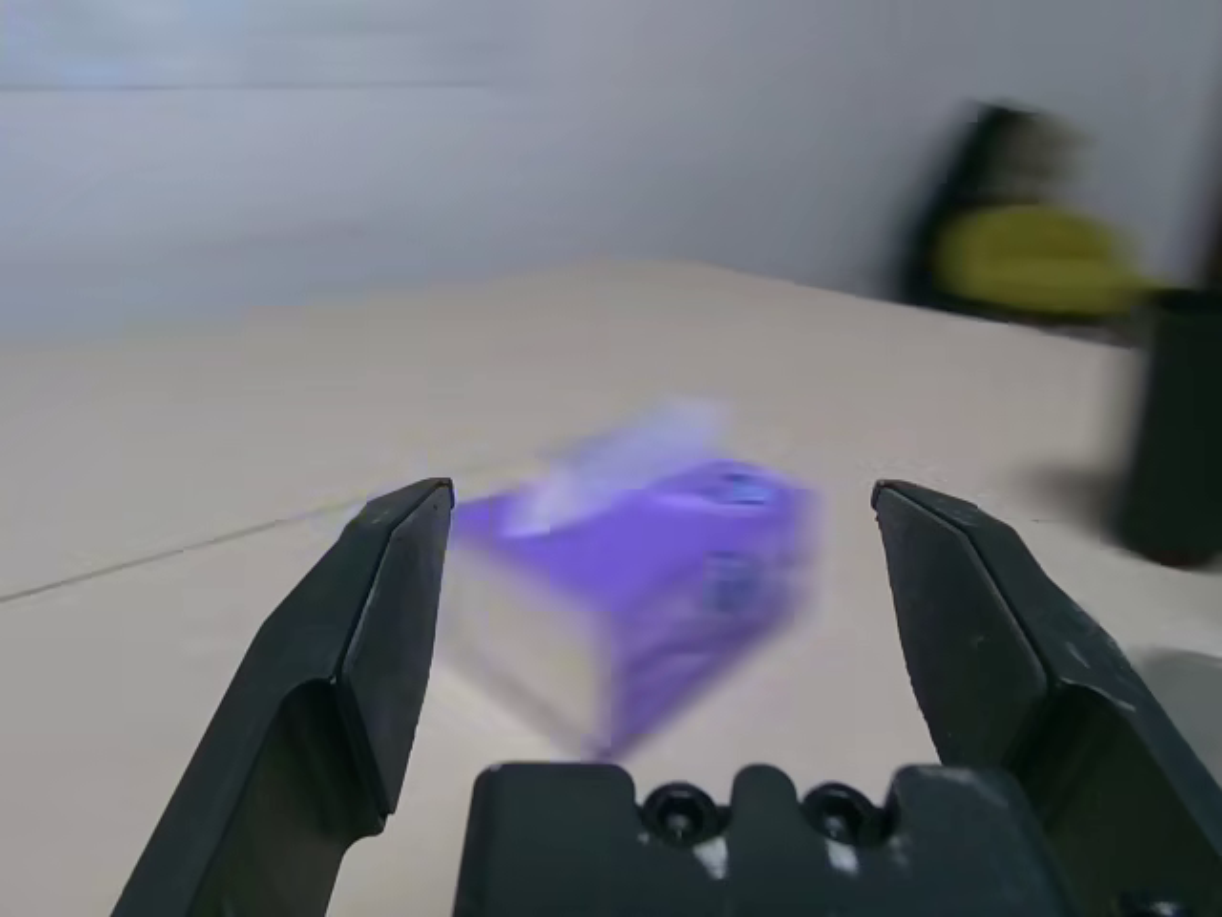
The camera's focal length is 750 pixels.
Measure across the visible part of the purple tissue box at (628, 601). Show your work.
Actual size ≈ 7.9 cm
Edges: (615, 504), (647, 730)
Apparent size = √((647 − 615)² + (730 − 504)²) = 228 px
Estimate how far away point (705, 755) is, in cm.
24.6
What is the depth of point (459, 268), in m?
1.311
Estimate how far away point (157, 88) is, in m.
0.974
